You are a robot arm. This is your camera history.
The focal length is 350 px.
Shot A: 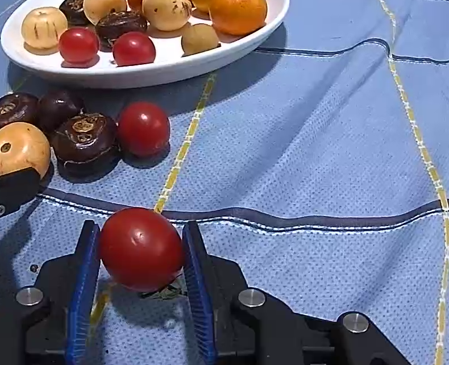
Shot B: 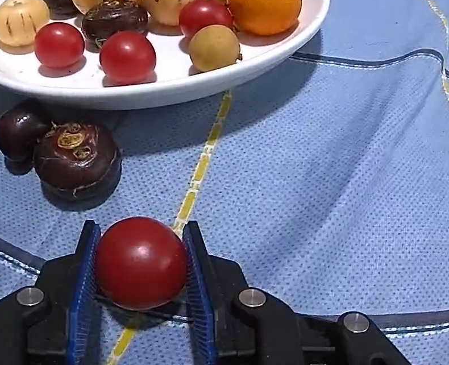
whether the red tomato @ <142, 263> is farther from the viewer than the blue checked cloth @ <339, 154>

No

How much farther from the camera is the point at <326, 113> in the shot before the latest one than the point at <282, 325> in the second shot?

14.1 centimeters

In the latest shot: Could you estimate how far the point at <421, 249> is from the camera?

13.6 centimeters

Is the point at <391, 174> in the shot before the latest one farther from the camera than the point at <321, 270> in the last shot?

Yes

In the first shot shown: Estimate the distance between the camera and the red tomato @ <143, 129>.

18.0 centimeters

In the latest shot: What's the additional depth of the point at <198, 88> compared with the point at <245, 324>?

6.6 centimeters

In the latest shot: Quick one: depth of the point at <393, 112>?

17.6 centimeters

